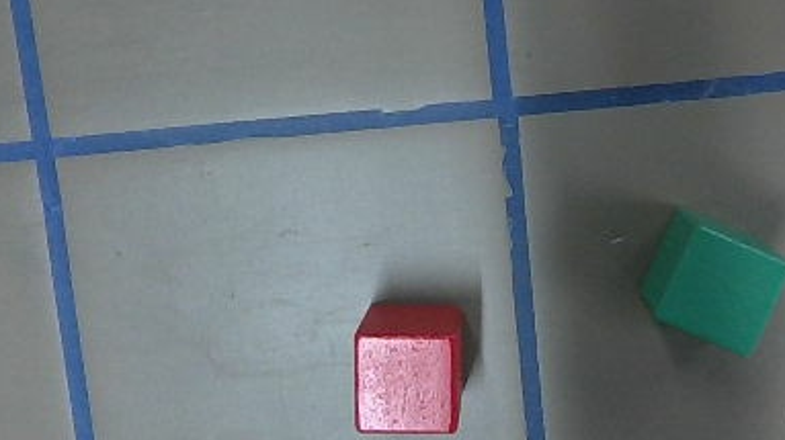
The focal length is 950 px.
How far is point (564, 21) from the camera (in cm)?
47.7
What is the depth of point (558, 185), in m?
0.488
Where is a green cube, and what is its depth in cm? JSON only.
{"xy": [712, 287], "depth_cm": 44.0}
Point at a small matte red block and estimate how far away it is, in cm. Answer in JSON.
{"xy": [408, 344], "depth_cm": 44.8}
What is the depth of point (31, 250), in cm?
49.7
